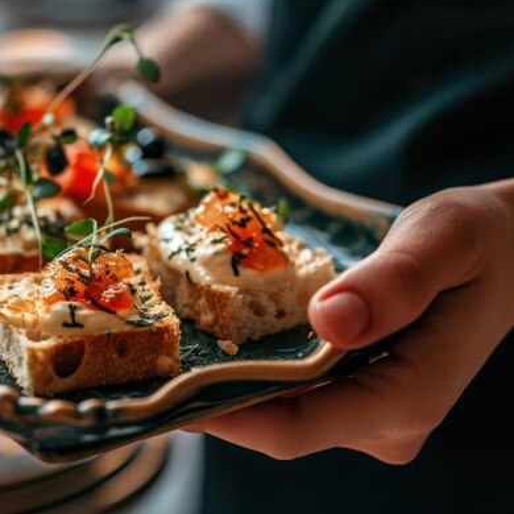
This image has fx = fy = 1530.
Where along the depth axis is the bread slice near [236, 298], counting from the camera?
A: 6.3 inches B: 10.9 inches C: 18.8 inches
C
